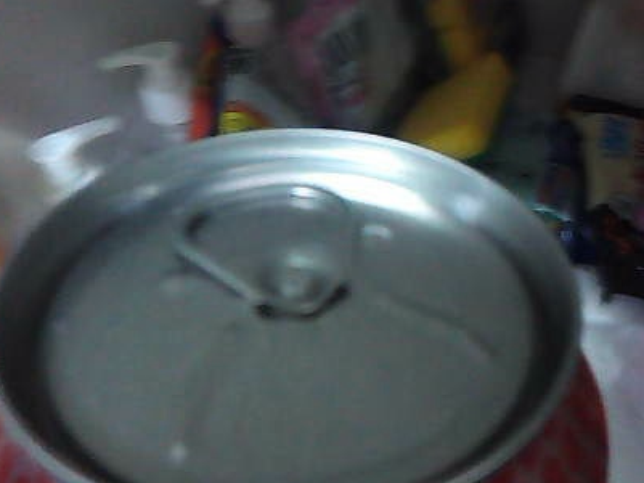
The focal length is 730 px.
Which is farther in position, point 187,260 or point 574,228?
point 574,228

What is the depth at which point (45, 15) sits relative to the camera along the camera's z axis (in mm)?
412

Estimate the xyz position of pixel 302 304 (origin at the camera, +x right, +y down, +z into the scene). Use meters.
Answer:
(-0.002, 0.008, 0.093)

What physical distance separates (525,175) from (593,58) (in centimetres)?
11.3

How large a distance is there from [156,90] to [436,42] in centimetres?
26.0

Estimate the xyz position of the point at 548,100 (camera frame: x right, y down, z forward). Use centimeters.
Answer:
(18.7, -11.7, 59.8)

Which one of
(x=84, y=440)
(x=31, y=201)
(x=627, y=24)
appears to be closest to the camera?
(x=84, y=440)

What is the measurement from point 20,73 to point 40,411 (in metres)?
0.366

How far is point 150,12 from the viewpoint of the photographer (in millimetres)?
477

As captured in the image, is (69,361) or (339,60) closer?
(69,361)

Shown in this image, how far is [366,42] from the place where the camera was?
0.538m

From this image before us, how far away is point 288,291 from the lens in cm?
9.5

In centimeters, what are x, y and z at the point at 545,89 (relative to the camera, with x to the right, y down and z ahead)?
(18.9, -12.9, 61.1)

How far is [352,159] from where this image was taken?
0.109 meters

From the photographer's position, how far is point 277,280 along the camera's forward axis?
97mm

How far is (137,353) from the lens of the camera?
0.088 m

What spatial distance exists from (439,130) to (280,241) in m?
0.452

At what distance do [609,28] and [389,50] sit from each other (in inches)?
6.50

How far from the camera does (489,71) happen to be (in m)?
0.568

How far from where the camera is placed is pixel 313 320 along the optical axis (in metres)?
0.092

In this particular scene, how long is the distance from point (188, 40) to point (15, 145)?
143 millimetres

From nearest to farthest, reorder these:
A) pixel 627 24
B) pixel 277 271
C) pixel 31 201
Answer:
1. pixel 277 271
2. pixel 31 201
3. pixel 627 24

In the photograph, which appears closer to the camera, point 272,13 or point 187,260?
point 187,260
